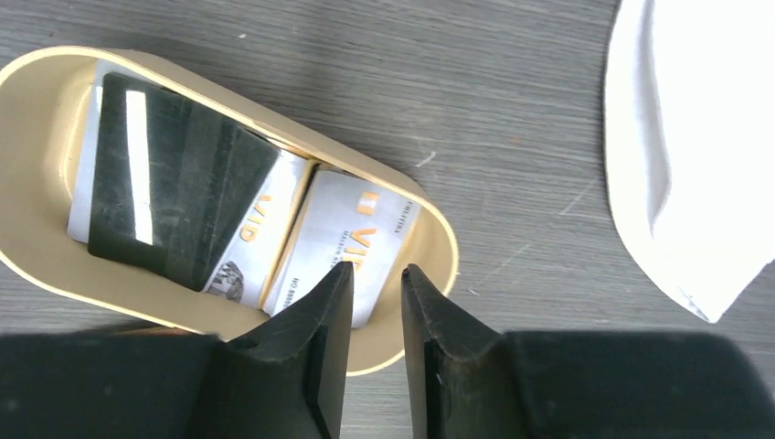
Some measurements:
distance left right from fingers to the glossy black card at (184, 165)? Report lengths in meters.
Left 0.083 meters.
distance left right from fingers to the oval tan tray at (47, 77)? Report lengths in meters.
Left 0.122 meters.
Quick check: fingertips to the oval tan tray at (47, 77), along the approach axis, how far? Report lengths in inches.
2.1 inches.
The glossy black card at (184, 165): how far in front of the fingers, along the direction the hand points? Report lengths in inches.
1.9 inches.
